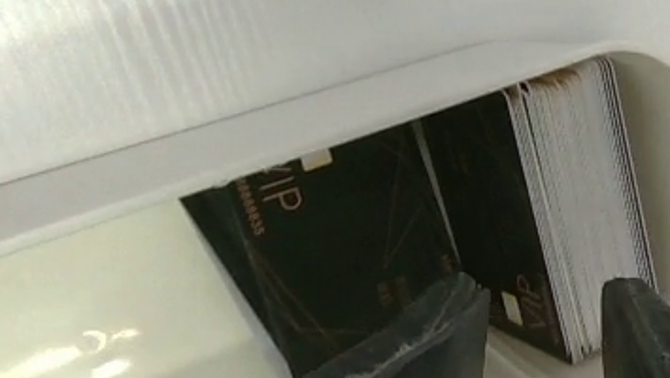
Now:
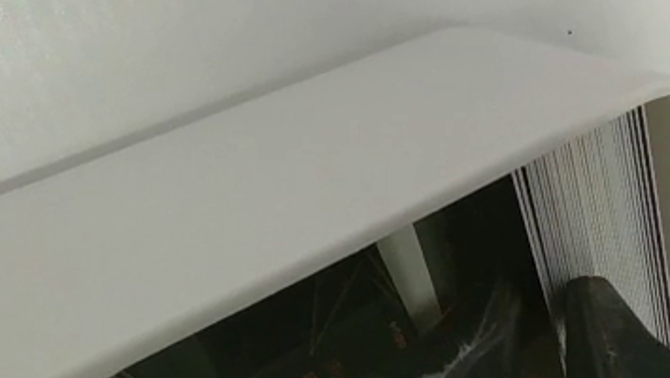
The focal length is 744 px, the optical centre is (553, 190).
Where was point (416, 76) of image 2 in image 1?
[466, 59]
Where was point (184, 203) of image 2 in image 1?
[317, 113]
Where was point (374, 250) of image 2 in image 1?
[434, 192]
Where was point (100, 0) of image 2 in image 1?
[272, 9]
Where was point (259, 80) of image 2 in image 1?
[364, 69]
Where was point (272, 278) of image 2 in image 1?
[369, 126]
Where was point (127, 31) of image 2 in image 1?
[286, 29]
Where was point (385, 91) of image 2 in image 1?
[445, 67]
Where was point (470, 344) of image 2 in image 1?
on the gripper
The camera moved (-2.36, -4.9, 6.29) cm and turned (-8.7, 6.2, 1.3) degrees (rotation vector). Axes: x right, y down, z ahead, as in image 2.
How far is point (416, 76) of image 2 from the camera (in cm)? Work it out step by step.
Match in image 1: (466, 59)
Lens distortion: small
Corrected for the turn = (466, 59) rotated by (8.7, -6.2, -1.3) degrees = (373, -62)
Parallax in y = -62 - 76 = -138 px
Pixels from centre = -62 - 190 = -252 px
Depth = (focal length · move down - pixels from centre · move ahead) / parallax = (744 · (-4.9) - (-252) · 6.29) / (-138) = (-3645.6 - (-1585.08)) / (-138) = -2060.52 / (-138) = 14.9 cm
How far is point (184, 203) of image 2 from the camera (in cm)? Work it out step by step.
Match in image 1: (317, 113)
Lens distortion: small
Corrected for the turn = (317, 113) rotated by (8.7, -6.2, -1.3) degrees = (213, -3)
Parallax in y = -3 - 203 = -206 px
Pixels from centre = -3 - 190 = -193 px
Depth = (focal length · move down - pixels from centre · move ahead) / parallax = (744 · (-4.9) - (-193) · 6.29) / (-206) = (-3645.6 - (-1213.97)) / (-206) = -2431.63 / (-206) = 11.8 cm
